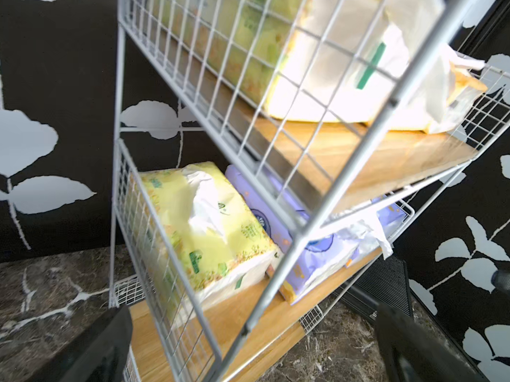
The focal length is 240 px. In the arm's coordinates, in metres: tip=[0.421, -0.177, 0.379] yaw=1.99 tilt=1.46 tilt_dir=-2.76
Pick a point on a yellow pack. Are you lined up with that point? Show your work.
Yellow pack: pixel (206, 225)
Going straight down, the gripper lands at: (257, 318)
Gap right in the picture ~ -0.026 m
Gap up in the picture ~ 0.087 m
Picture right, in the arm's axes = (cos(yaw), sin(yaw)) = (cos(1.99), sin(1.99)) = (-0.407, 0.913)
Picture up, in the arm's axes = (-sin(yaw), cos(yaw)) = (-0.913, -0.407)
Move = gap right * picture right + gap up * picture up = -0.026 * (-0.407, 0.913) + 0.087 * (-0.913, -0.407) = (-0.069, -0.059) m
Goal = tip + move = (0.421, -0.177) + (-0.069, -0.059) = (0.352, -0.236) m
Length of the move = sqrt((-0.069)**2 + (-0.059)**2) = 0.091 m
Lined up (within 0.02 m)? 0.091 >= 0.02, so no
